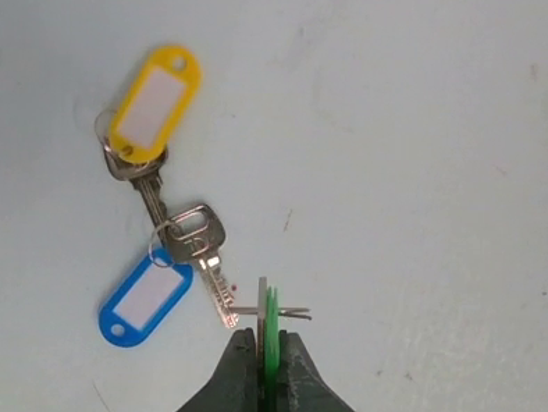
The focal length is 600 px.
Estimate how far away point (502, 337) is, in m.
0.260
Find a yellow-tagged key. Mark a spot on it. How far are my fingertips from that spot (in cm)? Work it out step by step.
Where the fingertips would meet: at (270, 349), depth ≈ 14.9 cm
Yellow-tagged key: at (163, 89), depth ≈ 23.3 cm
Ahead = object depth − fingertip depth = 23.3 − 14.9 = 8.4 cm
Right of the fingertips ≈ -4.3 cm
Down from the fingertips ≈ -9.0 cm
Straight-line distance = √(ahead² + right² + down²) = √(8.4² + (-4.3)² + (-9.0)²) = 13.0 cm
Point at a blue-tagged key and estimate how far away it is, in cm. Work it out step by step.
Location: (156, 286)
Opposite edges: (108, 342), (174, 263)
Apparent span = √((174 − 108)² + (342 − 263)²) = 103 px
Actual span ≈ 4.4 cm
Distance from the camera = focal length × actual span ÷ apparent span = 600 × 4.4 ÷ 103 = 25.6 cm
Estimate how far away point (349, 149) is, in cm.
24.3
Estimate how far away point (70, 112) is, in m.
0.236
